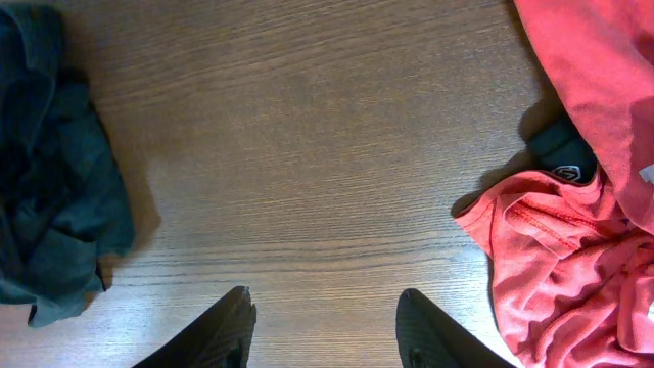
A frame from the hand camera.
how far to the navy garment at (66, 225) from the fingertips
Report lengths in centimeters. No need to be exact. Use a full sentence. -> The distance separating the navy garment at (66, 225) from the fingertips is 31 cm.
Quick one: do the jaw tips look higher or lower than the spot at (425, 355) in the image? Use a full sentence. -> In the image, the jaw tips appear higher than the spot at (425, 355).
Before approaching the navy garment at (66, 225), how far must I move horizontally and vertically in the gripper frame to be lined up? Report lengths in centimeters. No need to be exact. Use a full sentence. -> To center the navy garment at (66, 225) on the tool axis, the gripper moves 24 cm left and 9 cm down.
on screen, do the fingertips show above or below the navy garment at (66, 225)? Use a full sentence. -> The fingertips appear below the navy garment at (66, 225) in the picture.
